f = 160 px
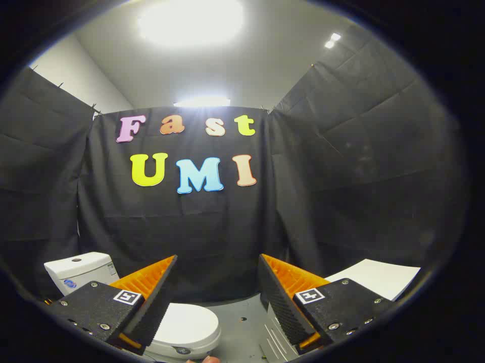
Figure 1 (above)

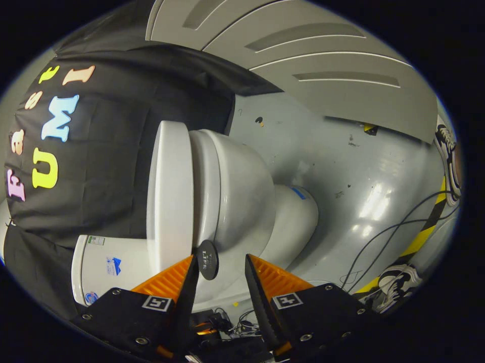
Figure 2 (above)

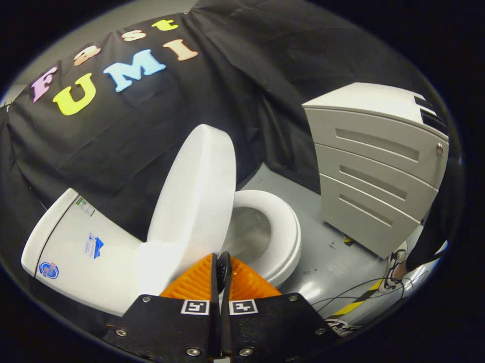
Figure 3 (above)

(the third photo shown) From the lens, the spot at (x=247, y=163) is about 54.5 inches away.
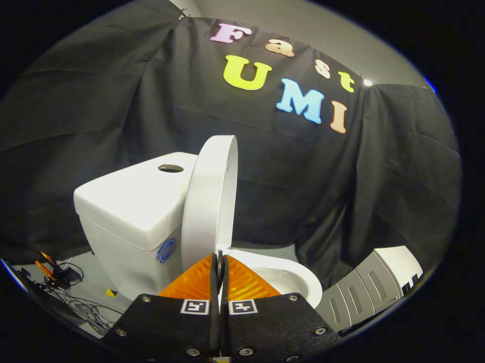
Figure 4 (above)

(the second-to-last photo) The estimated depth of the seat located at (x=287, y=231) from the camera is 12.8 inches.
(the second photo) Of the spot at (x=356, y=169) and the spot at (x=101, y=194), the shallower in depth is the spot at (x=356, y=169).
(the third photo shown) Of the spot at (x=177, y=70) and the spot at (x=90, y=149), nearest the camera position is the spot at (x=90, y=149).
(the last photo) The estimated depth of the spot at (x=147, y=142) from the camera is 33.1 inches.
